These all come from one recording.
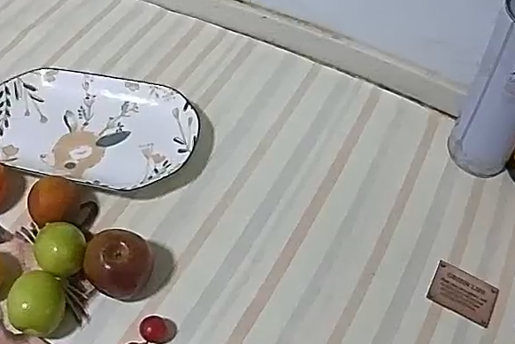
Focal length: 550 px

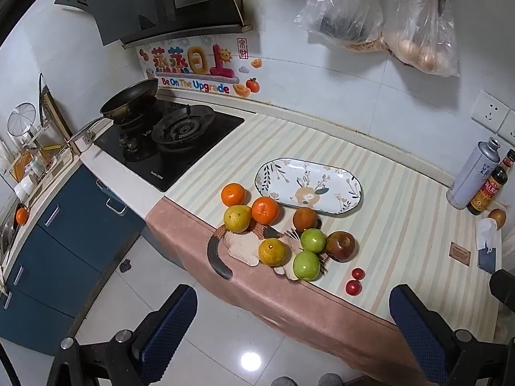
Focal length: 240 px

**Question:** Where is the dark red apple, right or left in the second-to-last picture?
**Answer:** left

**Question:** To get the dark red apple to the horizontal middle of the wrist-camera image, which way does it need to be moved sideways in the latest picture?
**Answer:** left

